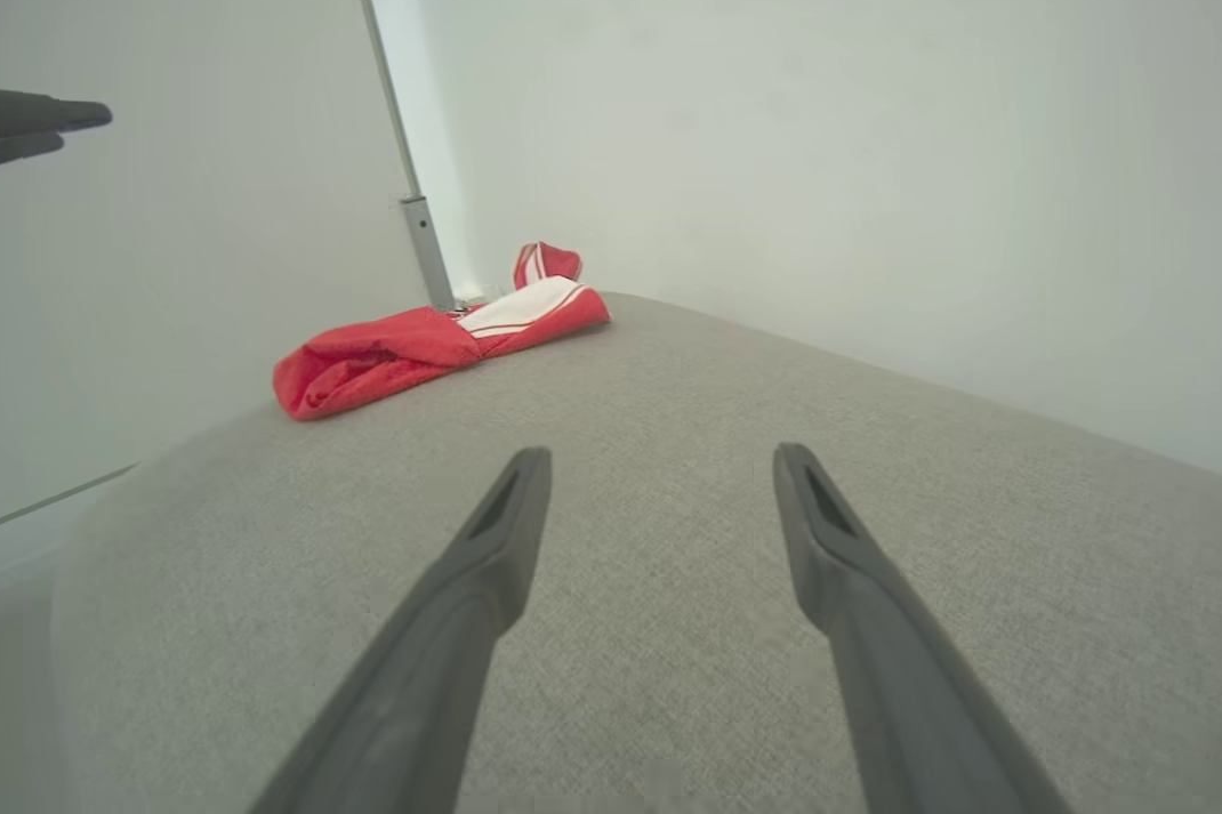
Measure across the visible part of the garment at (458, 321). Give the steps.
True size ≈ 24.9 cm
Edge pixels: (274, 383), (577, 281)
Size in pixels = sqrt((577 - 274)^2 + (383 - 281)^2) = 320 px
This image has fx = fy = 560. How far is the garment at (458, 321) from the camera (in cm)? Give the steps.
Distance = focal length * true size / size in pixels = 560 * 24.9 / 320 = 43.6 cm
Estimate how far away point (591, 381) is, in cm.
40.4
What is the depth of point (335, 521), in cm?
30.4
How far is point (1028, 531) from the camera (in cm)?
25.3
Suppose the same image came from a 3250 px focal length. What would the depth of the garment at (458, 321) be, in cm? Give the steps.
Distance = focal length * true size / size in pixels = 3250 * 24.9 / 320 = 252.9 cm
